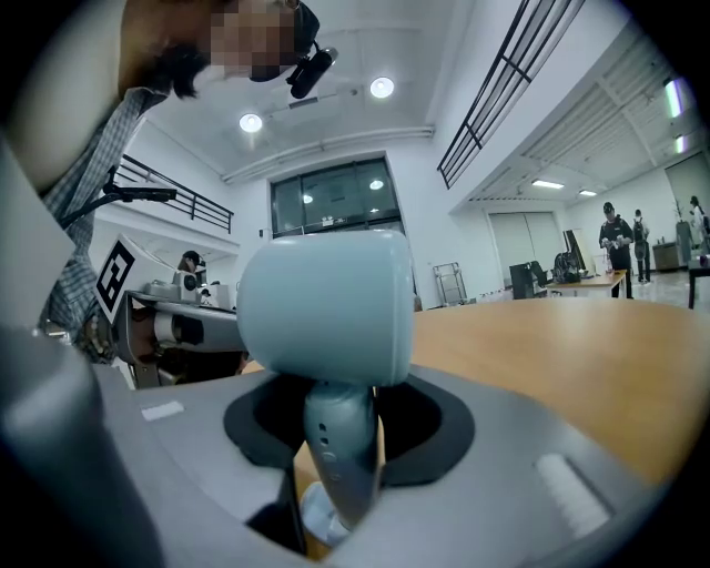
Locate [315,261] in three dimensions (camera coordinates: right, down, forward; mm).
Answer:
(-18, -9, 74)

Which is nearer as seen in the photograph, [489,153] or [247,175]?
[489,153]

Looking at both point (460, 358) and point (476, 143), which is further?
point (476, 143)

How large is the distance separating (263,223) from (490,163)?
4.21 metres

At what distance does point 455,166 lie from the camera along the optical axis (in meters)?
2.56

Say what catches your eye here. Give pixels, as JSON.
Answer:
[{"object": "stem", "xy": [336, 445]}]

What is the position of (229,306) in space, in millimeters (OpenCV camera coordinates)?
(-2812, 556, 3182)

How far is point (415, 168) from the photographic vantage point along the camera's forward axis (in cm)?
306.9

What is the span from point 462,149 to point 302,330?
3698mm

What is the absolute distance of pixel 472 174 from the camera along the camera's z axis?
2.05 m

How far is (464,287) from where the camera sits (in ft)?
9.38

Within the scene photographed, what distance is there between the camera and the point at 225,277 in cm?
332.3

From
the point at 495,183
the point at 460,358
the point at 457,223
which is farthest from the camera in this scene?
the point at 457,223

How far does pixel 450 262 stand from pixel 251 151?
193.52 inches

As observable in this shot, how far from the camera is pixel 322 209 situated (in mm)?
3483

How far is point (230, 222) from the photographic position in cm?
327.2

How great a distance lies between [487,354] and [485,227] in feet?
12.86

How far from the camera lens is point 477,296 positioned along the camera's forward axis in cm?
286.4
